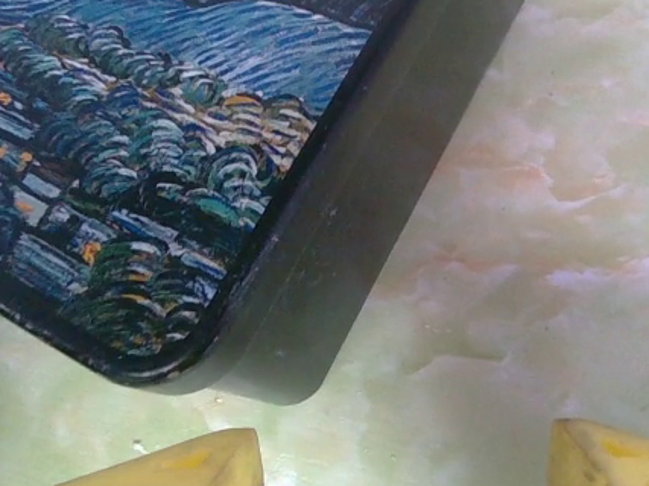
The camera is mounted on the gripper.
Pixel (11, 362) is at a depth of 7.9 inches.
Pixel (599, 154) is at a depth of 7.0 inches.
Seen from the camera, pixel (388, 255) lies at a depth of 7.2 inches.
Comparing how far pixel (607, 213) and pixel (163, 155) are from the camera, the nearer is pixel (163, 155).
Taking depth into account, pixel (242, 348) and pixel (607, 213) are 4.8 inches apart.
